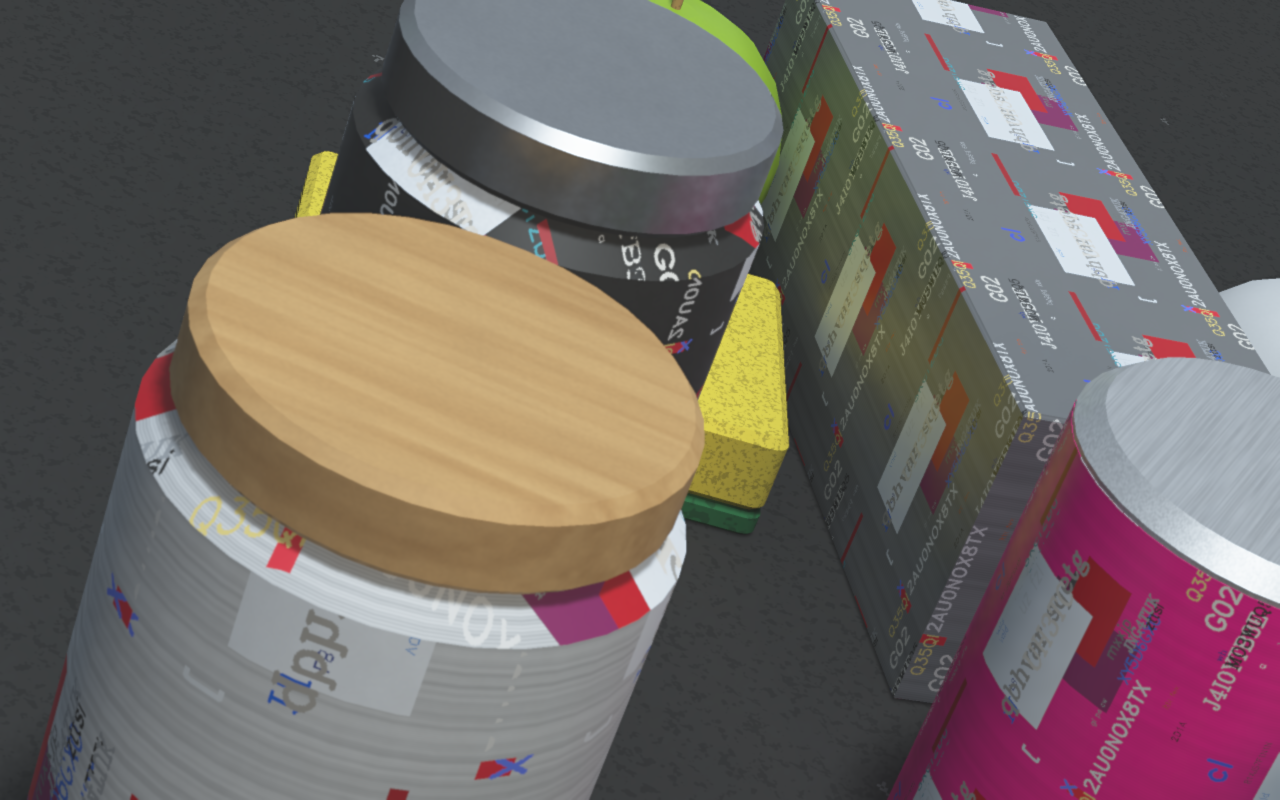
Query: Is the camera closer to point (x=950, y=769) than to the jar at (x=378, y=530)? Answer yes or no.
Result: No
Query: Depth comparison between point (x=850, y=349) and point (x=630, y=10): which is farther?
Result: Point (x=850, y=349) is the more distant one.
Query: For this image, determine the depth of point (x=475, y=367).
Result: I'd say 0.401 m.
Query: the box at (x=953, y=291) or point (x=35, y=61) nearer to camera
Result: The box at (x=953, y=291), I think.
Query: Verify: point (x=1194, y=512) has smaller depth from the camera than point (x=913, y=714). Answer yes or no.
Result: Yes
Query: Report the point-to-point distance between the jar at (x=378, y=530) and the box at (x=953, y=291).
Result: It's about 0.245 m.
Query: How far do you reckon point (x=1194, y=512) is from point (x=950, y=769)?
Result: Somewhere around 0.071 m.
